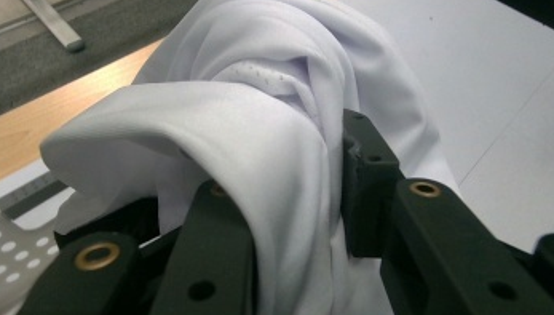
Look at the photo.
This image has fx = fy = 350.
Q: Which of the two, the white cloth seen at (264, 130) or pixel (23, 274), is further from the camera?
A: pixel (23, 274)
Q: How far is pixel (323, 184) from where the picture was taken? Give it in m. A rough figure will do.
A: ~0.09m
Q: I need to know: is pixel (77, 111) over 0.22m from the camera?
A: yes
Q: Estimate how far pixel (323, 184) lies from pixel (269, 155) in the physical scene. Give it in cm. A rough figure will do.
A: ~2cm
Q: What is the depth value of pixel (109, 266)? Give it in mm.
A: ~60mm
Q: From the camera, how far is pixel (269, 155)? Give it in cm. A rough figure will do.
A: ~8cm
